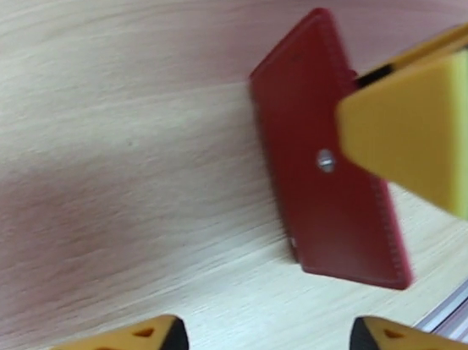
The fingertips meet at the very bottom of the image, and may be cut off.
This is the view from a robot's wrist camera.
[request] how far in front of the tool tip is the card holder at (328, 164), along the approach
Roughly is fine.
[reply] About 6 cm.
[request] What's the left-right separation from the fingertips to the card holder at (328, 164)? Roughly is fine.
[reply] 2 cm to the right, approximately.
